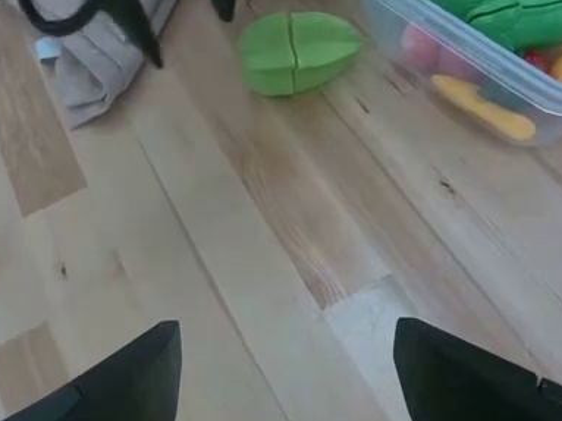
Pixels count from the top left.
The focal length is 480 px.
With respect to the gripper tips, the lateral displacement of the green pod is 21 mm right.
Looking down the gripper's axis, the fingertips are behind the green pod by 218 mm.
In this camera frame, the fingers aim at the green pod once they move up.
